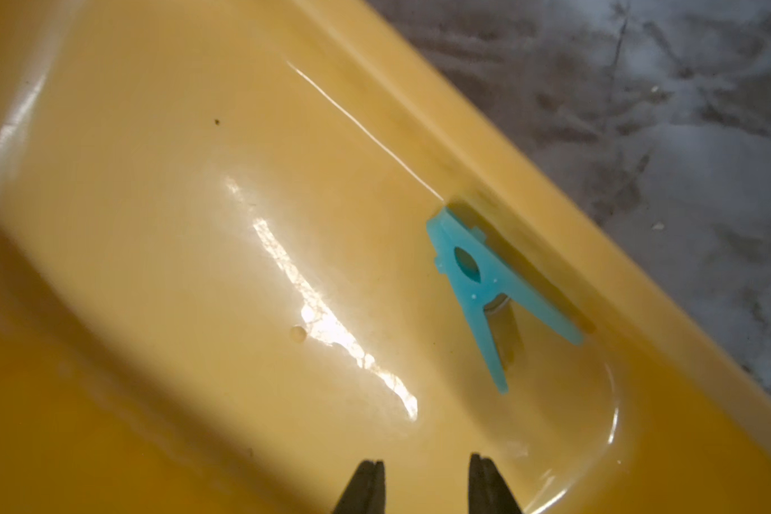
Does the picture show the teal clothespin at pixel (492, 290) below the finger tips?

No.

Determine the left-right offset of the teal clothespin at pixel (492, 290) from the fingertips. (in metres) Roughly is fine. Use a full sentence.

Lining my fingers up with the teal clothespin at pixel (492, 290) takes a sideways move of 0.02 meters right.

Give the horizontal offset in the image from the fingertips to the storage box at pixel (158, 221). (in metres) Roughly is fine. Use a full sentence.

For the fingers to line up with the storage box at pixel (158, 221), the hand should shift 0.09 meters left.

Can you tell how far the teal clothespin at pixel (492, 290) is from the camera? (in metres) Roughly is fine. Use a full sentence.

The camera is separated from the teal clothespin at pixel (492, 290) by 0.11 meters.

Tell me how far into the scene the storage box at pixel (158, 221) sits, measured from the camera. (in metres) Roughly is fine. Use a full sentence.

The photo places the storage box at pixel (158, 221) at a depth of 0.12 meters.

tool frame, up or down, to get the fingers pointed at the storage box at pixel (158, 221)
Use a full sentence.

In the gripper's frame, the vertical direction toward the storage box at pixel (158, 221) is up.

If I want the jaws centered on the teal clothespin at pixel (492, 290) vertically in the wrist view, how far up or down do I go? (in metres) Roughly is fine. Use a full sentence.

In the wrist view, the vertical jog that puts the tool tip in line with the teal clothespin at pixel (492, 290) is 0.03 meters up.

